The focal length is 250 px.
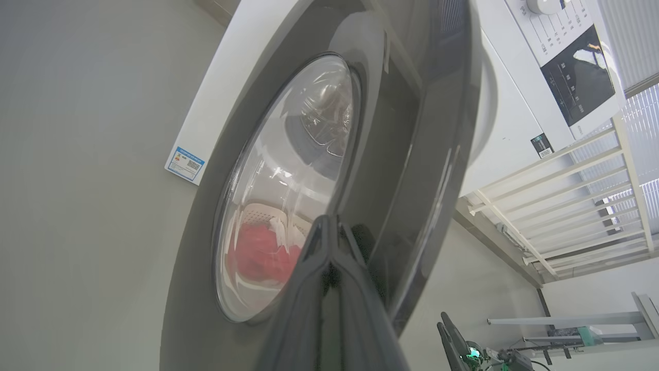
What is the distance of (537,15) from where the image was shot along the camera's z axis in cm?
37.6

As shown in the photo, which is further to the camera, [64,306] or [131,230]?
[131,230]

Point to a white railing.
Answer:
(567, 190)

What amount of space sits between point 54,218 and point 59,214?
1.3 cm

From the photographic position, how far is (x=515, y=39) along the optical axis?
400 mm

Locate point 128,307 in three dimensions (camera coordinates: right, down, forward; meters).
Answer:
(-0.458, 0.243, 0.540)

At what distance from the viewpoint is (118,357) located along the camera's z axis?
48.7 cm

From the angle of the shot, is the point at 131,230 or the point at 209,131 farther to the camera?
the point at 131,230

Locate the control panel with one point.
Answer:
(576, 78)

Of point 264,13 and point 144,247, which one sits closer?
point 264,13

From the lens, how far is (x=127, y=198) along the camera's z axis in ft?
2.111

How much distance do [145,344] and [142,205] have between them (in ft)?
1.137

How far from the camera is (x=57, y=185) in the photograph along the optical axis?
1.794 ft

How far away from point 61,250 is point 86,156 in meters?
0.243

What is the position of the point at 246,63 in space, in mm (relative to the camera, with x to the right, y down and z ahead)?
(-146, -231, 419)

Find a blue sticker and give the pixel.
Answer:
(186, 164)

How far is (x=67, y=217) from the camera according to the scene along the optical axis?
53.6 centimetres

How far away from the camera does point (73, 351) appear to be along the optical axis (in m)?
0.444

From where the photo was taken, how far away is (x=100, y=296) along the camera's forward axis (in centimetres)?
51.4

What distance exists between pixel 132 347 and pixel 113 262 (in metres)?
0.194
